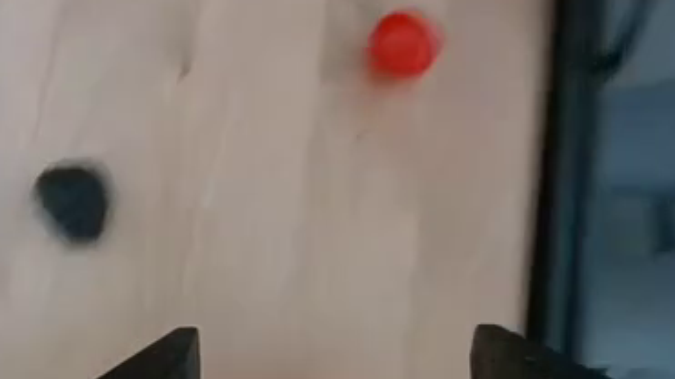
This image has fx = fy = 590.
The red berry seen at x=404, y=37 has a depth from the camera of 21 cm.
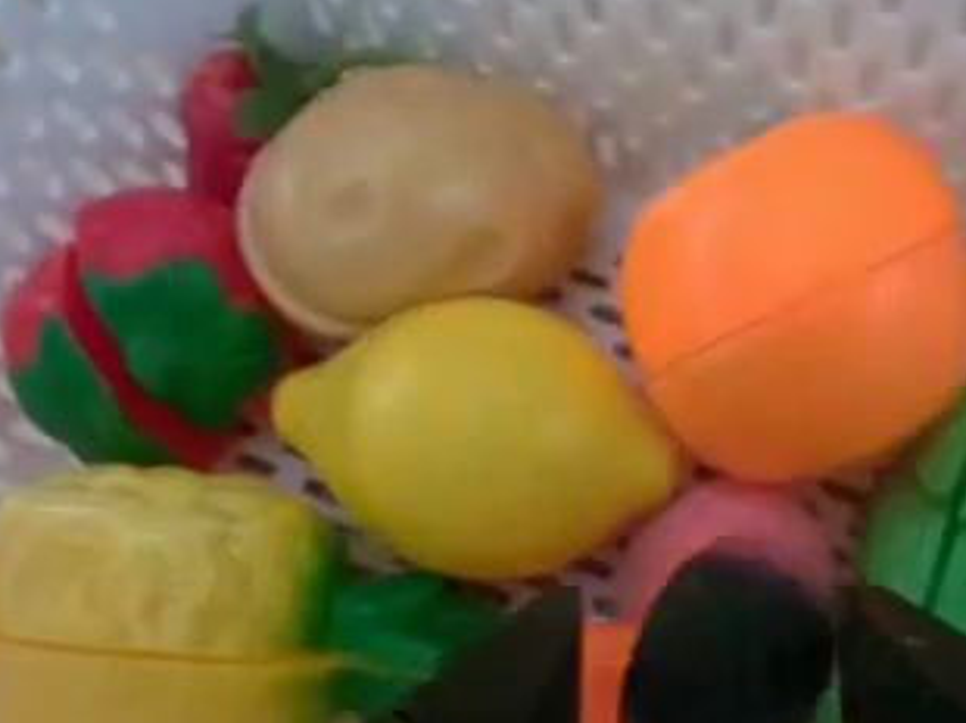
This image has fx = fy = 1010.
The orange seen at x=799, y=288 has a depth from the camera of 13 cm.
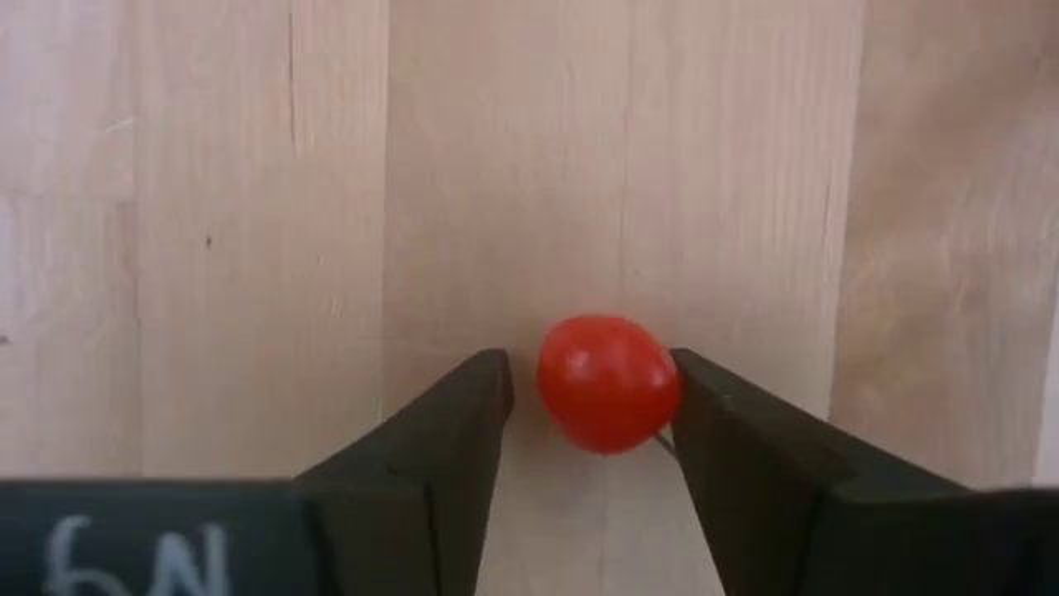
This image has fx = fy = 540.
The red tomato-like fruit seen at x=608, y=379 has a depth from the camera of 9 cm.
